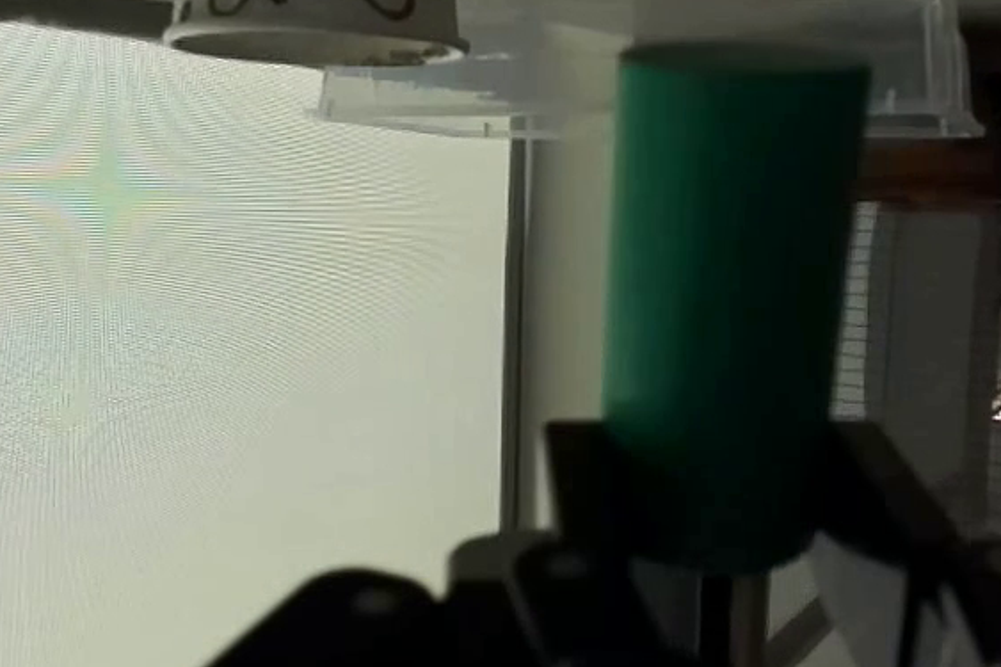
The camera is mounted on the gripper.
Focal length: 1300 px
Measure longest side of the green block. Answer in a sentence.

My estimate is 2 inches.

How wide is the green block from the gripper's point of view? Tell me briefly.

Roughly 1 inch.

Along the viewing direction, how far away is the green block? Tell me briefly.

Looks like 6 inches.

